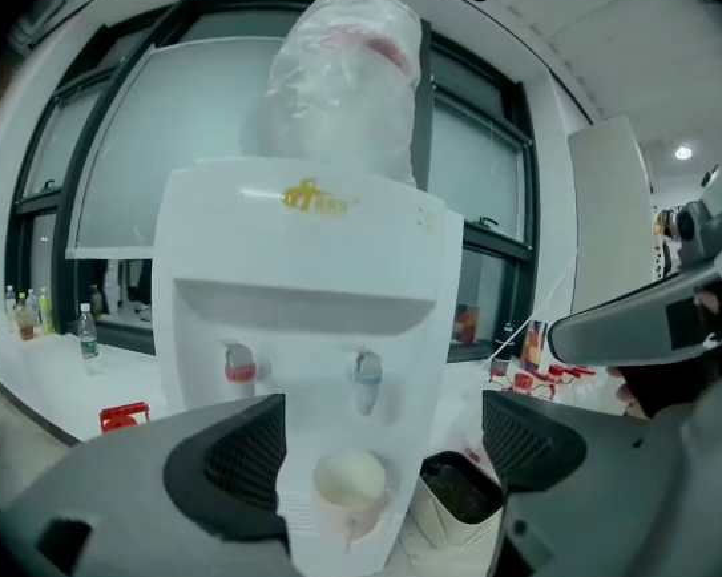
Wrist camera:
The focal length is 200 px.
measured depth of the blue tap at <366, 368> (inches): 6.1
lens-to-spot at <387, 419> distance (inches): 8.6
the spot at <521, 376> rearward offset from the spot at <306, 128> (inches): 10.9
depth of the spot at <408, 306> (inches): 8.1
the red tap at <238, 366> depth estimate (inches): 5.5
